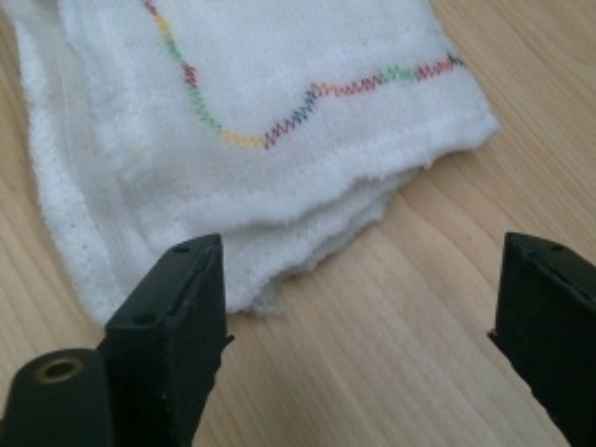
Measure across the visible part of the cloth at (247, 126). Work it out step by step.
Physical size ≈ 14.5 cm
Edge pixels: (30, 144), (488, 107)
Size in pixels = √((488 − 30)² + (144 − 107)²) = 459 px
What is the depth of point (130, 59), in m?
0.131
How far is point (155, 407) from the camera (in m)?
0.066
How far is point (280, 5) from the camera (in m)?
0.151
